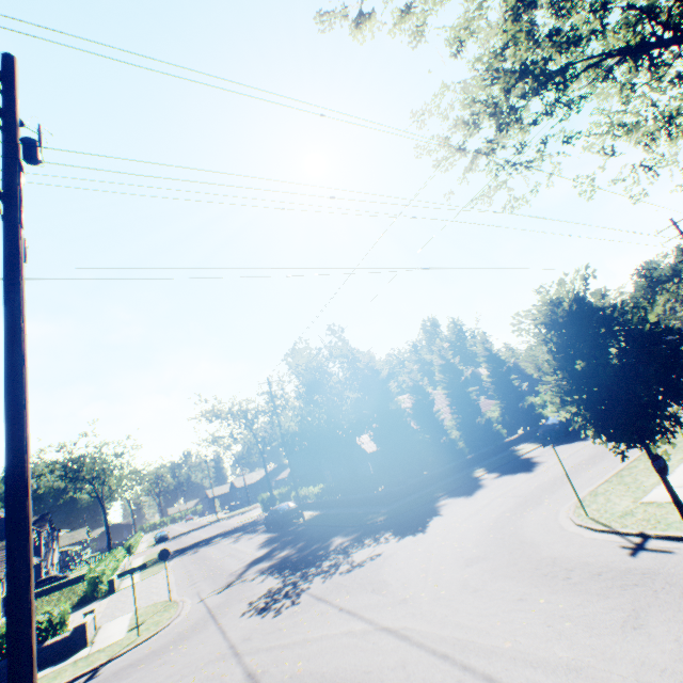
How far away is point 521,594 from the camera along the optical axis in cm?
726

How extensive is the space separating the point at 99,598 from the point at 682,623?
105ft

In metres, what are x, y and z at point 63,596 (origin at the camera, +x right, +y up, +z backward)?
(-24.65, -22.57, -30.28)

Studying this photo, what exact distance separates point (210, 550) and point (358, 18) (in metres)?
35.7

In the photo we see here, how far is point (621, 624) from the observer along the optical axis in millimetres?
5539

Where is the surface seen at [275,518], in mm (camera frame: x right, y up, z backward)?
(-5396, -14522, -28078)

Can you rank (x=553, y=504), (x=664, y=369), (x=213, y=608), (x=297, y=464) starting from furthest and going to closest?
(x=297, y=464), (x=213, y=608), (x=553, y=504), (x=664, y=369)

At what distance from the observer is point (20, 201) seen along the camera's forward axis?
492 centimetres

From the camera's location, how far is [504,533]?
36.0ft

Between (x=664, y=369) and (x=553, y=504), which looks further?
(x=553, y=504)

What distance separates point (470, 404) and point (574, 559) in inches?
897

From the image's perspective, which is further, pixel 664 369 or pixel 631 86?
pixel 631 86

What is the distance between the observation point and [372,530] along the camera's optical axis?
16859 mm

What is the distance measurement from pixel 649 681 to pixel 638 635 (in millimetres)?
965

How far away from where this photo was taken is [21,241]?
15.5 feet

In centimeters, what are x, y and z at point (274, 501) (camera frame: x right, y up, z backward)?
(-934, -2234, -4781)

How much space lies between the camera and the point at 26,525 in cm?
358

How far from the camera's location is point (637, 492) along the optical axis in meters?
10.4

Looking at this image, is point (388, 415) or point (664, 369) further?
point (388, 415)

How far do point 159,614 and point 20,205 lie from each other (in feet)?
55.8

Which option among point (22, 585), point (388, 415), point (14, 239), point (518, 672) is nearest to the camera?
point (22, 585)

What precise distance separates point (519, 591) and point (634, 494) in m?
5.83

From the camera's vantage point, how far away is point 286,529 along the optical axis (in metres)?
26.2
